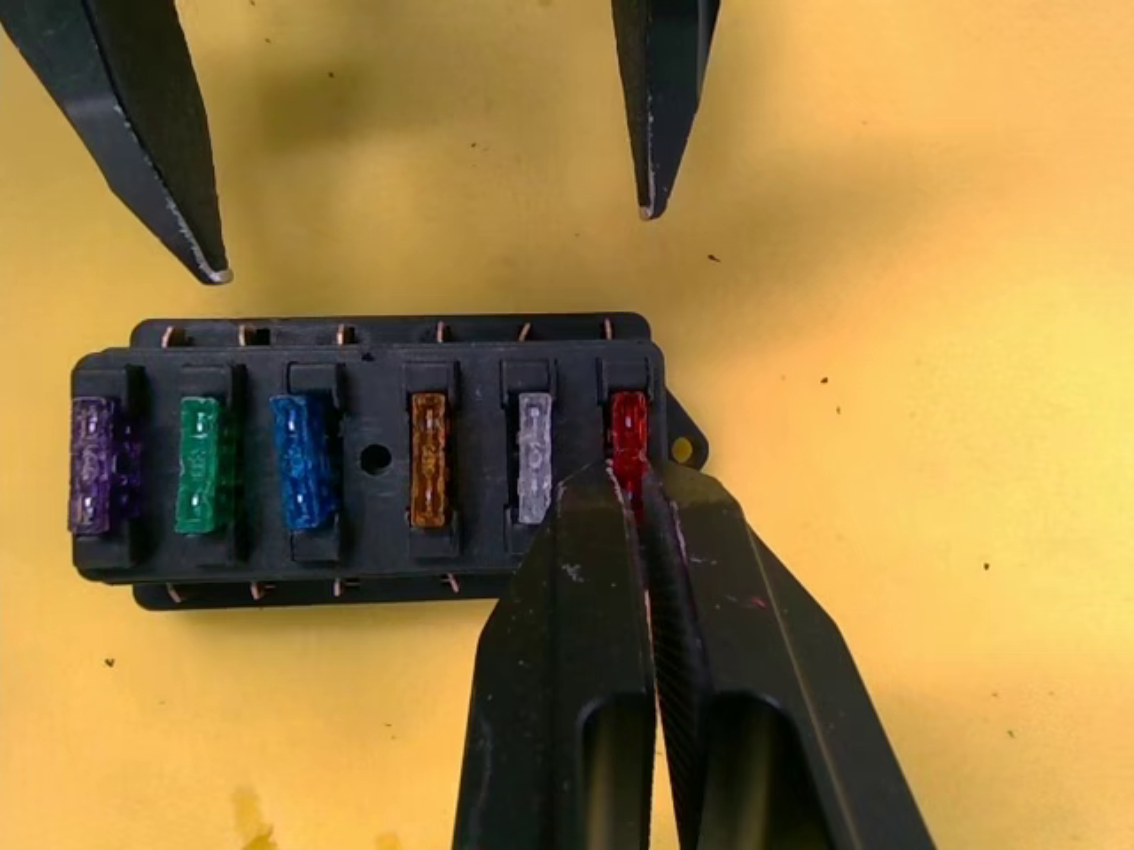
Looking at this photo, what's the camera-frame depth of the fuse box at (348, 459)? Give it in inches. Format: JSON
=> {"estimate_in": 4.5}
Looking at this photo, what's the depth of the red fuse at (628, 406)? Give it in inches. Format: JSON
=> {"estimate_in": 4.4}
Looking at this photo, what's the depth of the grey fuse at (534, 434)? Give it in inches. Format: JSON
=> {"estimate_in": 4.4}
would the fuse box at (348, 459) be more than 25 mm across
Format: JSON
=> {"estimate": true}
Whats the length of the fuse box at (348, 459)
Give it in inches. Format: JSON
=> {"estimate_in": 4.2}
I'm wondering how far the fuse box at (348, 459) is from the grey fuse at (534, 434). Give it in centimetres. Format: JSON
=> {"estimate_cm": 3.1}
